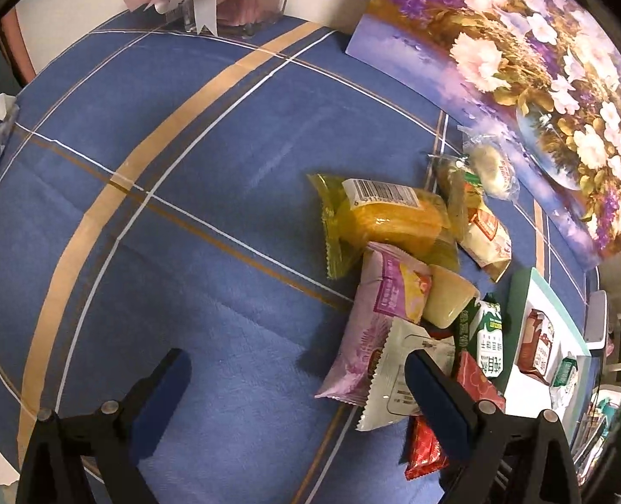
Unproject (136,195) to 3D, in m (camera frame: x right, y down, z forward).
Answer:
(-0.131, -0.046, 0.166)

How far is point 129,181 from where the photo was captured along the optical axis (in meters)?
0.167

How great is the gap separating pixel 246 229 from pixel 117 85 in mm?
247

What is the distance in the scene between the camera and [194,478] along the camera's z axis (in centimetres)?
11.6

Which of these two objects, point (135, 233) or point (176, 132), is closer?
point (135, 233)

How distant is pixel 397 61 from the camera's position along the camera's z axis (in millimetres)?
265

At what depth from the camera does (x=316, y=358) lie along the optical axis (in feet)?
0.535

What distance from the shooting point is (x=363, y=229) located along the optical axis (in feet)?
0.522

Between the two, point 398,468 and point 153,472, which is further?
point 398,468

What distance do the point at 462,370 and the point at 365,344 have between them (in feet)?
0.237

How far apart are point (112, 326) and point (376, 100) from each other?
12.91 inches

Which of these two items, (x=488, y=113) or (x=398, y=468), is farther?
(x=488, y=113)

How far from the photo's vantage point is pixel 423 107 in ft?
0.920

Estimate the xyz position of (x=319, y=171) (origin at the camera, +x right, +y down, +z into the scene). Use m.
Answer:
(0.008, -0.066, 0.207)

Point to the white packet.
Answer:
(401, 381)

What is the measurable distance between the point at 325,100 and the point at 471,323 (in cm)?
24.4

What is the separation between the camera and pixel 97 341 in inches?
5.08

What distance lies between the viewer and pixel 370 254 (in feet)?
0.522
